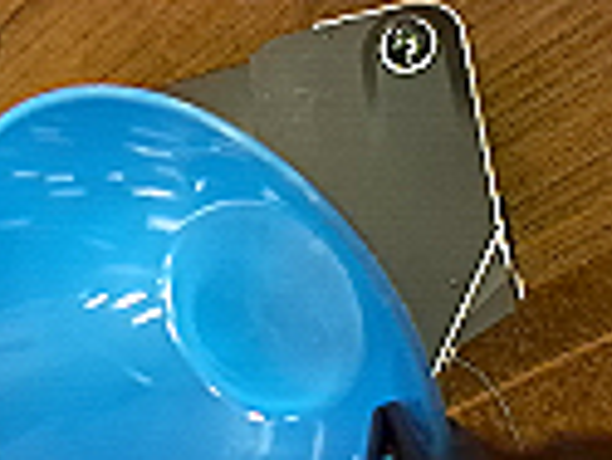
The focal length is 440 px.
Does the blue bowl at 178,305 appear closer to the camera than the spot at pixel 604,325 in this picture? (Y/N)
Y
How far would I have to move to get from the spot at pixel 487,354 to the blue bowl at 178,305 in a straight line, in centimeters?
57.5
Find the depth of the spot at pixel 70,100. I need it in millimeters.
127
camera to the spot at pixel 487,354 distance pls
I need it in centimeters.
63.8
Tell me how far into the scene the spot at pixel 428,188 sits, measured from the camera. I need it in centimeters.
39.5
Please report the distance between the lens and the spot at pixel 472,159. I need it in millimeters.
384
